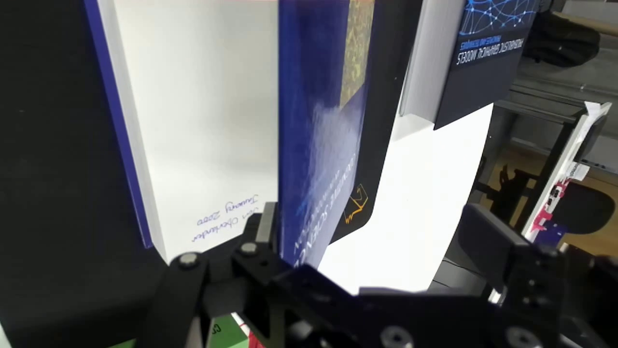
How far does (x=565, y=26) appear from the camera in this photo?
2.505 metres

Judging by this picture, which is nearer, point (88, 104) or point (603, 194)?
point (88, 104)

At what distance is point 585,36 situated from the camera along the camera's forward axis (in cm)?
243.6

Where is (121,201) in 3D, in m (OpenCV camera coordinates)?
(-0.115, 0.018, 0.208)

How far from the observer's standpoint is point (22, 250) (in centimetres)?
18.5

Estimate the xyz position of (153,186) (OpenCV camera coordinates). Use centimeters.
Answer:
(-8.2, 0.7, 17.9)

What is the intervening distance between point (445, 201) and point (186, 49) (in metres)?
0.575

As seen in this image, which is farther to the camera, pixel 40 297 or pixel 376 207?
pixel 376 207

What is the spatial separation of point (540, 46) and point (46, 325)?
327.6cm

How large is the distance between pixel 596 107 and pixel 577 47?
1.062m

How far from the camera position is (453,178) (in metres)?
0.608

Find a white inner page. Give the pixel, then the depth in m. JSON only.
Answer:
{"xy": [198, 121], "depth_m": 0.180}

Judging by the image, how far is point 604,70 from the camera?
2.556 meters

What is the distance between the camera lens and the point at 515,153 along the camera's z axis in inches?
132.12

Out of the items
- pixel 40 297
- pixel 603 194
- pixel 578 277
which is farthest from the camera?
pixel 603 194

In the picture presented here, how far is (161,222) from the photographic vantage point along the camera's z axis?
0.627 ft

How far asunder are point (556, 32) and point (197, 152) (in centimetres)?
322.6

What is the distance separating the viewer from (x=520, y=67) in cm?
281.6
